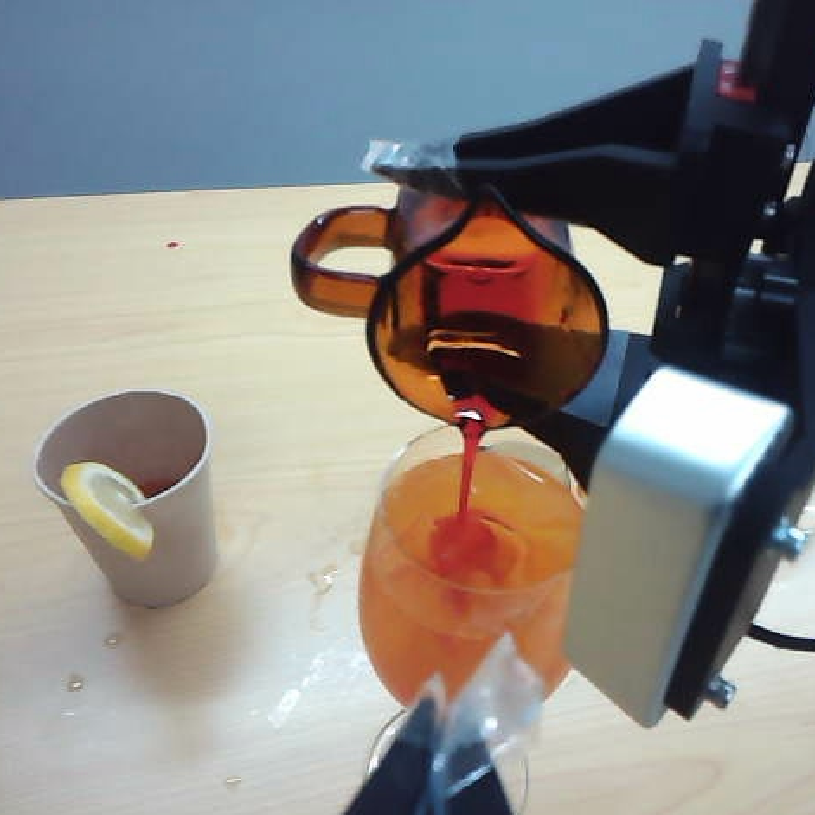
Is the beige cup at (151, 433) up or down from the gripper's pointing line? In the tool frame, pointing straight at the beige cup at (151, 433) requires the gripper to move down.
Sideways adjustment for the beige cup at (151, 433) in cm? Relative to the jaws, the side-to-side position of the beige cup at (151, 433) is 17.9 cm to the left.
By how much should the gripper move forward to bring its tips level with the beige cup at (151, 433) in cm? The gripper's remaining advance to be level with the beige cup at (151, 433) is 27.8 cm.
